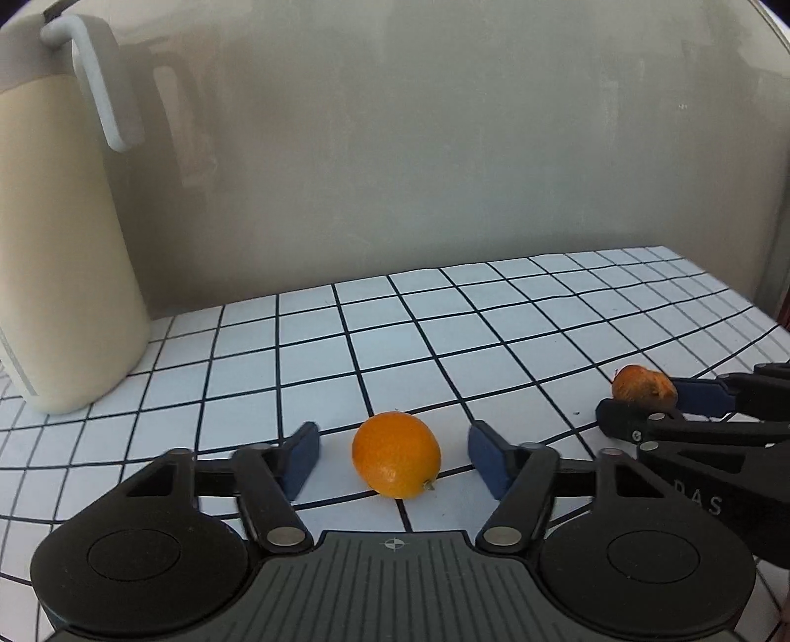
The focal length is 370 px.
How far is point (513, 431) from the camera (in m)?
0.171
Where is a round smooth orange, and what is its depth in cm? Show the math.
Location: (396, 453)
Edge pixels: (365, 421), (427, 487)
Span in the image = √((427 − 365)² + (487 − 421)²) = 91 px
Real span ≈ 3.5 cm
Depth = focal length × real span ÷ span in the image = 370 × 3.5 ÷ 91 = 14.2 cm
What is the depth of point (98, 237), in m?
0.168
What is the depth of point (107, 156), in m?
0.205
